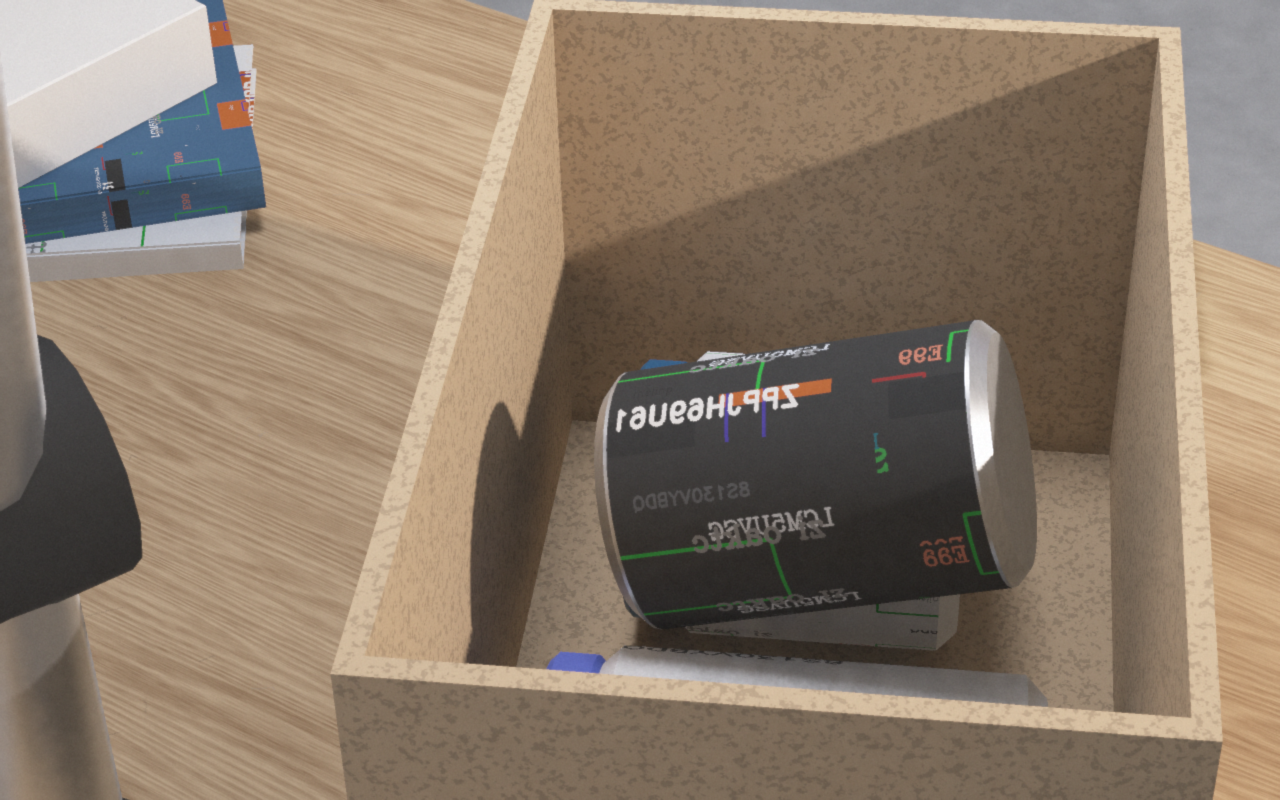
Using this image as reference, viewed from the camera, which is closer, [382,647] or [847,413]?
[382,647]

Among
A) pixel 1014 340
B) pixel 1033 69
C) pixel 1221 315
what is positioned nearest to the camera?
pixel 1033 69

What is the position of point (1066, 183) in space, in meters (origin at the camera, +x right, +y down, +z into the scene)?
(0.136, -0.069, 0.845)

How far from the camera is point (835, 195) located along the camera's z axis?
859 mm

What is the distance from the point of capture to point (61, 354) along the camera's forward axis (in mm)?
634

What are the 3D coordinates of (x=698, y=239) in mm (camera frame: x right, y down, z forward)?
(19, -53, 877)

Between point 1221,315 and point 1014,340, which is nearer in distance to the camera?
point 1014,340

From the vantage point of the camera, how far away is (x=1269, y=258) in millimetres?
2421

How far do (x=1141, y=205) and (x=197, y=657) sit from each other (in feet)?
1.093

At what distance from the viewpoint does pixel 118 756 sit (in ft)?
2.681

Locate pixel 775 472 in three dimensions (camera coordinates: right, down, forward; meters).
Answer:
(0.036, 0.019, 0.708)

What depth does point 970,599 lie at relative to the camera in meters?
0.859

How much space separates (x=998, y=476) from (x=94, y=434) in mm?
235

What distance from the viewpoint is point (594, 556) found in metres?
0.879

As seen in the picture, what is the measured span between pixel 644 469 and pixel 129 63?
386mm

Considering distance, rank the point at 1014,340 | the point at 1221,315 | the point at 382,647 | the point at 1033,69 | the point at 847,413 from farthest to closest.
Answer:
the point at 1221,315 > the point at 1014,340 > the point at 1033,69 > the point at 847,413 > the point at 382,647

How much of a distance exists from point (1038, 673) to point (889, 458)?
0.163 m

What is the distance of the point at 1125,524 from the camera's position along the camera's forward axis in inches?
32.21

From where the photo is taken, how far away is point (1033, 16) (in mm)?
2757

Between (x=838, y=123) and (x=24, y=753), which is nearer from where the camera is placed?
(x=24, y=753)

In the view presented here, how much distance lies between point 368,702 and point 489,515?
6.55 inches

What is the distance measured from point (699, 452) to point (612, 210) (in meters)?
0.178

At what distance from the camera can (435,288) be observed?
1.000 metres
